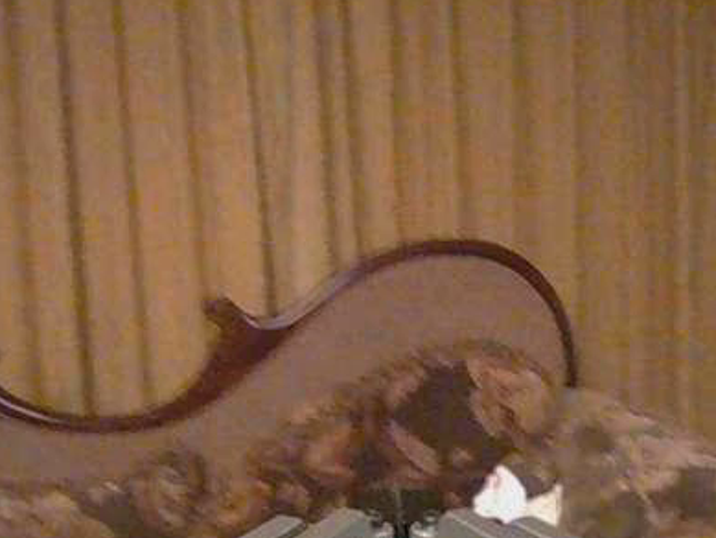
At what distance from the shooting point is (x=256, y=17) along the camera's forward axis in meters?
2.160

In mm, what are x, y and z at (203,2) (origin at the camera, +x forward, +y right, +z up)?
(2149, -447, 765)

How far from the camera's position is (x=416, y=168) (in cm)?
219.2

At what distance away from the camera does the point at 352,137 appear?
2172 millimetres

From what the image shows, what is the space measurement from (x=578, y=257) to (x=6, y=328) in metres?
1.749

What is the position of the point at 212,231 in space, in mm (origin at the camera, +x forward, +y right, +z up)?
(2157, -431, 109)

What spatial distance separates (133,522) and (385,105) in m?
1.375

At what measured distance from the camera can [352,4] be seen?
2.185 m

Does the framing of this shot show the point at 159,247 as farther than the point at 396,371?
Yes

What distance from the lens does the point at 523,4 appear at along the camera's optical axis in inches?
87.16

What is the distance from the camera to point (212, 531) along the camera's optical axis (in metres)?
1.333

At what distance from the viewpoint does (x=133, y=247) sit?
2.157 meters

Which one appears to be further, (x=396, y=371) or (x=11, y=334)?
(x=11, y=334)

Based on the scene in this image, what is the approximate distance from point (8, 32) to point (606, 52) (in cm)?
175.8

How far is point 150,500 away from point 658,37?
1939 millimetres

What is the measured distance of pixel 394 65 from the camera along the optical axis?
2.189 metres

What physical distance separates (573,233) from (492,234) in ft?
0.821

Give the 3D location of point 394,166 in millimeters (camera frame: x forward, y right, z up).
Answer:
(2182, 110, 300)

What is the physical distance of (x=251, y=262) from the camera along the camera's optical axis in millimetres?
2143

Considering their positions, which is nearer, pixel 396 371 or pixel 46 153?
pixel 396 371

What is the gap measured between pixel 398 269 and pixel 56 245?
43.55 inches
